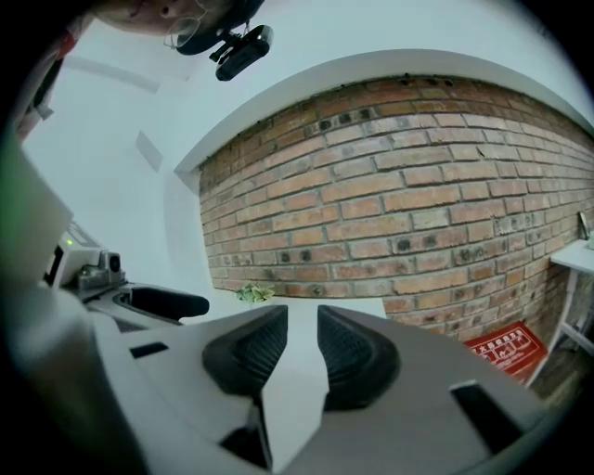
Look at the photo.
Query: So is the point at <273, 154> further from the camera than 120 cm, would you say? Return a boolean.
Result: false
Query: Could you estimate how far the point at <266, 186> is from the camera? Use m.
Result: roughly 0.49 m
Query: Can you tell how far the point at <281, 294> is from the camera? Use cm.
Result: roughly 50 cm
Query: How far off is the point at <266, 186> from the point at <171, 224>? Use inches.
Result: roughly 21 in
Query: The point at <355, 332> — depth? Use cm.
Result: roughly 8 cm
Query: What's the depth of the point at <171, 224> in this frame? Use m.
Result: roughly 0.54 m
